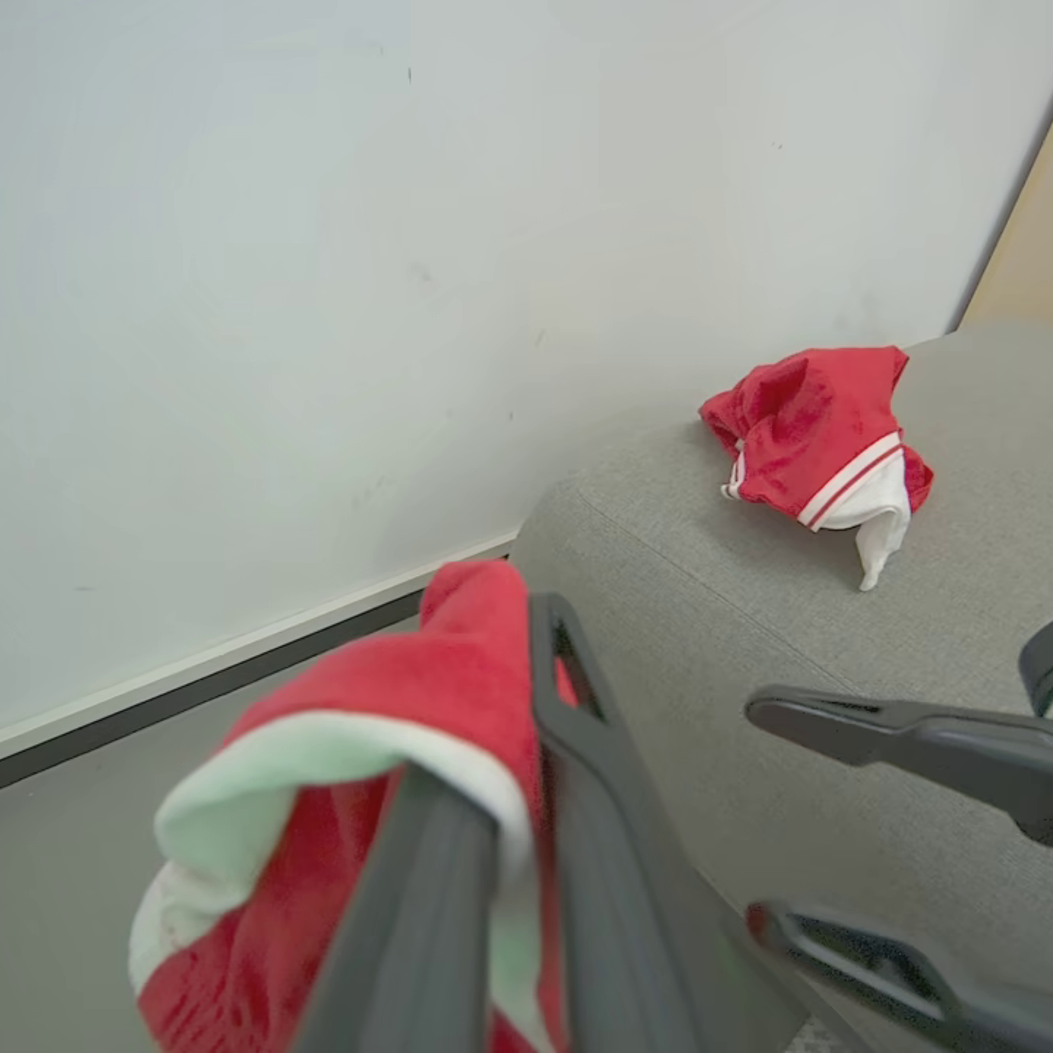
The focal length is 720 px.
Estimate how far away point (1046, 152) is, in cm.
117.7
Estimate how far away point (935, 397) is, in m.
0.723
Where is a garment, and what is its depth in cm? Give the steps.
Location: (827, 465)
Endpoints: (724, 494), (915, 452)
Size in pixels = sqrt((915 - 724)**2 + (494 - 452)**2) = 196 px
True size ~ 13.6 cm
Distance = focal length * true size / size in pixels = 720 * 13.6 / 196 = 50.0 cm
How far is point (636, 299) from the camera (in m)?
0.882
